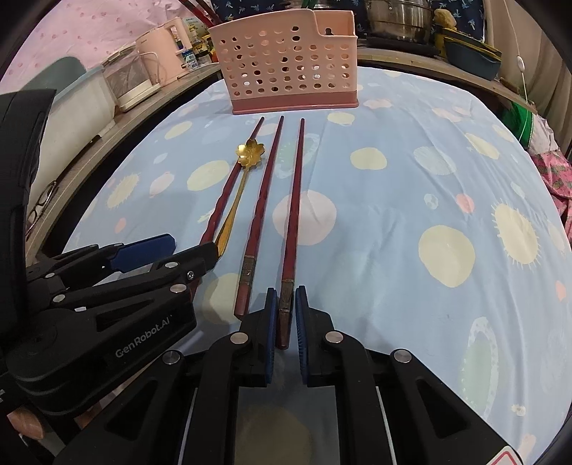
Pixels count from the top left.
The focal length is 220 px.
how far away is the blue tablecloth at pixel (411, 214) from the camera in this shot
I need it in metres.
0.143 m

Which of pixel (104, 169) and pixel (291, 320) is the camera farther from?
Pixel (104, 169)

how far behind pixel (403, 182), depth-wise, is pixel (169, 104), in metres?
0.248 m

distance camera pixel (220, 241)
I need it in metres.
0.158 m

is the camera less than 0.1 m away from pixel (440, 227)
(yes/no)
No

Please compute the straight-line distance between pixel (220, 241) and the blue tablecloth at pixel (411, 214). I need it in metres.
0.142 m

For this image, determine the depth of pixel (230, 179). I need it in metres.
0.196 m

